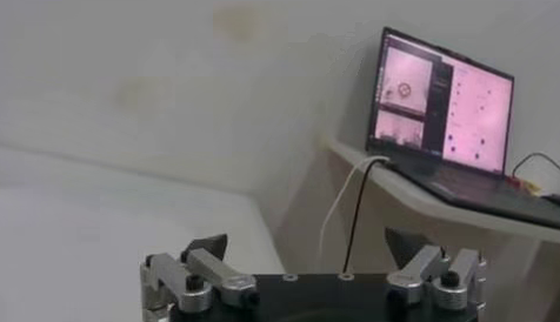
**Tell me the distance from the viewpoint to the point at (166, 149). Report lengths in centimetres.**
The camera is 75.4 cm from the point at (166, 149).

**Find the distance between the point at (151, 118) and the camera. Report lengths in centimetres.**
About 73.3 cm.

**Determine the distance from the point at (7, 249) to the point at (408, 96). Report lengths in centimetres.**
Roughly 68.6 cm in a straight line.

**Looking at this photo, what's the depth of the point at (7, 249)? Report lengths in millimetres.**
Somewhere near 404 mm.

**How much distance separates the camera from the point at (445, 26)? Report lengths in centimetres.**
The depth is 83.2 cm.

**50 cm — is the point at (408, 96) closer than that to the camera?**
No

